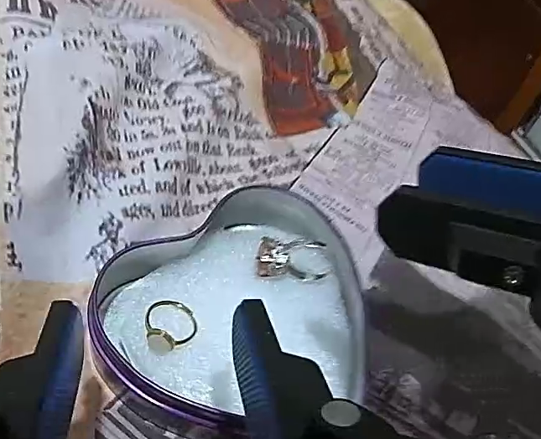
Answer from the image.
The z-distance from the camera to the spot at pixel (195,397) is 6.2 in.
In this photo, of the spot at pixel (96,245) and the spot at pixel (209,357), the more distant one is the spot at pixel (96,245).
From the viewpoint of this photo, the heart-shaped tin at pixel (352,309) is 7.5 in away.
